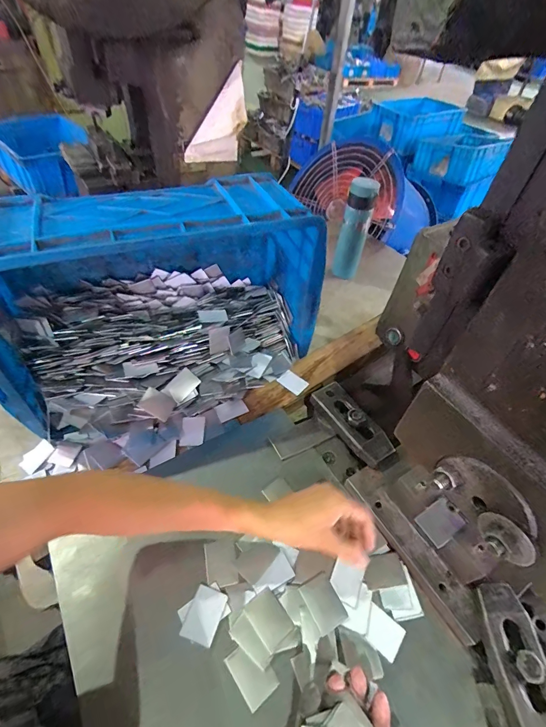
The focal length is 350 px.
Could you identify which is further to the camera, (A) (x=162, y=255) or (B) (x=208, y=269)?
(B) (x=208, y=269)

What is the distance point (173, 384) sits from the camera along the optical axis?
0.549 metres

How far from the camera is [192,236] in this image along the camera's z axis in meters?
0.564

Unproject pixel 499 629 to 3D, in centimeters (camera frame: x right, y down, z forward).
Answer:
(22.9, 27.0, 35.6)

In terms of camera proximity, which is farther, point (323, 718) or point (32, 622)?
point (32, 622)

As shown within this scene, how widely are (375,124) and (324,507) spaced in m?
2.248

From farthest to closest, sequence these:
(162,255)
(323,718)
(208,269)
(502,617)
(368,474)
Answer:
(208,269)
(162,255)
(368,474)
(502,617)
(323,718)

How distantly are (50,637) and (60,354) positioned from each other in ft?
1.342

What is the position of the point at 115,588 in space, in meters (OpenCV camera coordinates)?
(-0.175, 0.250, 0.389)

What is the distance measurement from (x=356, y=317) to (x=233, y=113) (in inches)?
33.75

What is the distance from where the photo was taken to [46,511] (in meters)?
0.286

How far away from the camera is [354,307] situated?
2.848ft

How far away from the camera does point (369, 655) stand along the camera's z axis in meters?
0.361

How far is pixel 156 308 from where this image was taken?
0.605m

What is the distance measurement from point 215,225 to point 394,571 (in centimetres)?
54.4

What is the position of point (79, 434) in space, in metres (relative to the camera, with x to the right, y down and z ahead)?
(-0.299, 0.109, 0.544)

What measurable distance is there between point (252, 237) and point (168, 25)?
2.418ft

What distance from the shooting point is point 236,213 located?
0.561m

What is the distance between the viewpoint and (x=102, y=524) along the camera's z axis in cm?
31.8

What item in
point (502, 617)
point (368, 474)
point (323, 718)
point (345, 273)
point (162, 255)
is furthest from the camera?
point (345, 273)

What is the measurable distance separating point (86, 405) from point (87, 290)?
0.176m

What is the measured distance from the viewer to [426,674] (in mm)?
363
